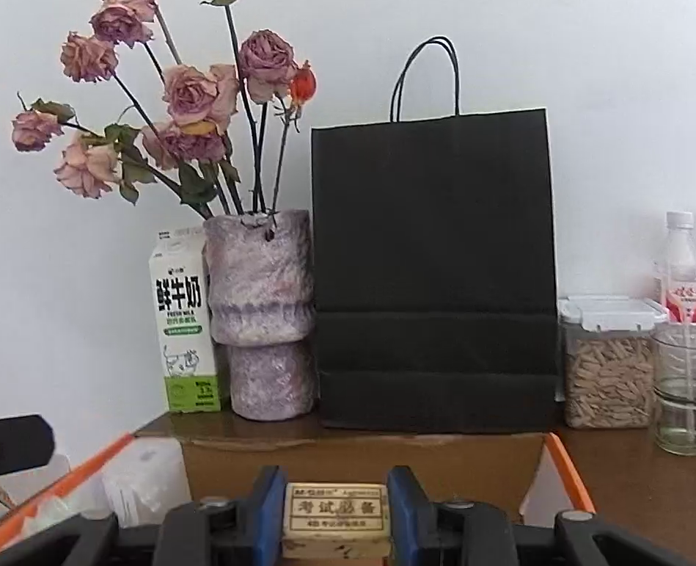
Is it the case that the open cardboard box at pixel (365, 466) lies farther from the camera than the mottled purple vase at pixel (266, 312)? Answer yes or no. No.
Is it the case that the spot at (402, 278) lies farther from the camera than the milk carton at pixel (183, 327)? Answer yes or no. No.
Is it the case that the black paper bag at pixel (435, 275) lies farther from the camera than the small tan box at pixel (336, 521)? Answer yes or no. Yes.
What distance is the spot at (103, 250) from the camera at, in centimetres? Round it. Around 81 centimetres.
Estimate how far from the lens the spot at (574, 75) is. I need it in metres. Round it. Around 0.58 metres.
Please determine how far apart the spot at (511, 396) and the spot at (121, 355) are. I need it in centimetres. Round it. Around 61 centimetres.
